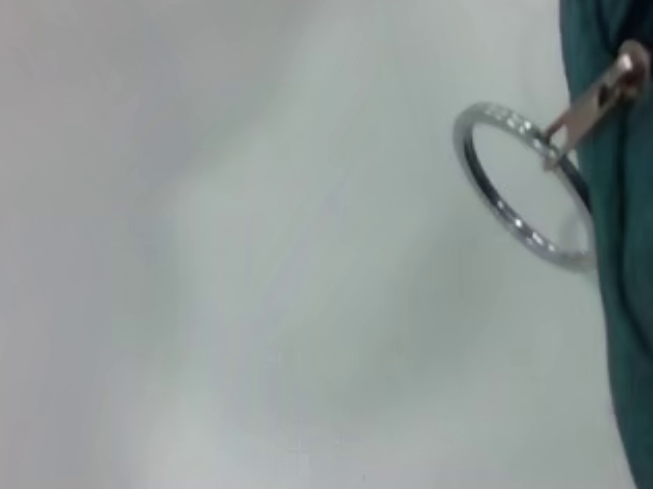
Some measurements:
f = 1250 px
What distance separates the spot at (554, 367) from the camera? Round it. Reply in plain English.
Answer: About 24 centimeters from the camera.
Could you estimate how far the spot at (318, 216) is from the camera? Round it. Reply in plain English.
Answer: Roughly 26 centimeters.
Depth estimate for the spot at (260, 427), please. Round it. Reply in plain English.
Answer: Roughly 25 centimeters from the viewpoint.
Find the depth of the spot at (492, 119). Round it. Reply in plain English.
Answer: It's roughly 26 centimeters from the lens.
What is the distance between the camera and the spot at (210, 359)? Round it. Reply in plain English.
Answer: About 26 centimeters from the camera.
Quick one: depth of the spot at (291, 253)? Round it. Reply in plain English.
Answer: About 26 centimeters from the camera.
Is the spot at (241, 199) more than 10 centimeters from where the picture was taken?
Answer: yes
